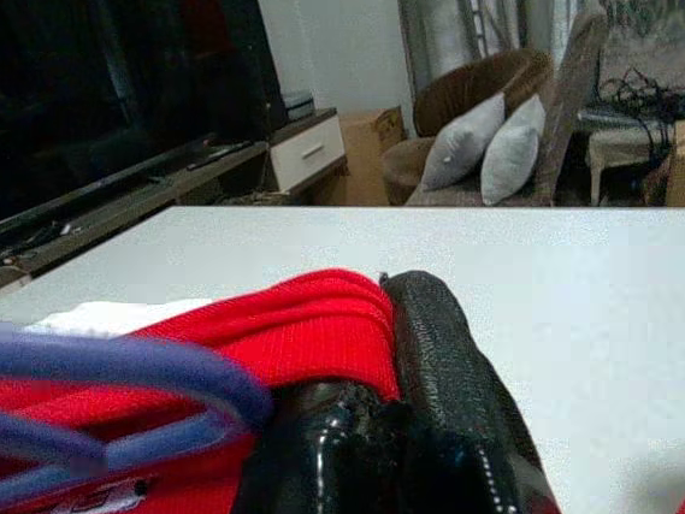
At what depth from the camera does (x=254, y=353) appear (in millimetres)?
72

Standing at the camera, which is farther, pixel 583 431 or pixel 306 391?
pixel 583 431

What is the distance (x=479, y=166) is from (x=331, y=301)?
1423 mm

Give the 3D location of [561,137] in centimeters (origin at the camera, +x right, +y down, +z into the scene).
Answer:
(55.8, -30.3, 124.6)

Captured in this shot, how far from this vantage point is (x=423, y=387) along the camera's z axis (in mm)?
63

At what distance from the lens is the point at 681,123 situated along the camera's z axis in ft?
4.009

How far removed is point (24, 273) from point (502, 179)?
1258 millimetres

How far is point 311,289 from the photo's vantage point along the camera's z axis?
0.265 feet

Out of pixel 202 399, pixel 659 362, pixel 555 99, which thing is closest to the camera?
pixel 202 399

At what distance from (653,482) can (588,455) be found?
0.119 feet

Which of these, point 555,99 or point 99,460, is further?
point 555,99

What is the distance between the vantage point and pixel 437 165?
4.654ft

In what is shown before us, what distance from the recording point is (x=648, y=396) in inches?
13.68

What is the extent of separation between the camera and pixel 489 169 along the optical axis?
1324 mm

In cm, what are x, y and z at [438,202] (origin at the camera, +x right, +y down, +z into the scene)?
(27.5, -15.3, 139.8)

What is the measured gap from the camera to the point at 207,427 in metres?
0.071

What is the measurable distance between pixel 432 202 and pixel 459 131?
8.33 inches

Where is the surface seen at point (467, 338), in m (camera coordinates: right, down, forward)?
(0.018, 0.012, 0.072)

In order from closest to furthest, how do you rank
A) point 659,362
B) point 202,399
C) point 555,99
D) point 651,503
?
point 202,399, point 651,503, point 659,362, point 555,99

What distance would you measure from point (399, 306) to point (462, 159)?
138.1cm

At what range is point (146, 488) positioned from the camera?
93 mm

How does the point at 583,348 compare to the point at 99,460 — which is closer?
the point at 99,460
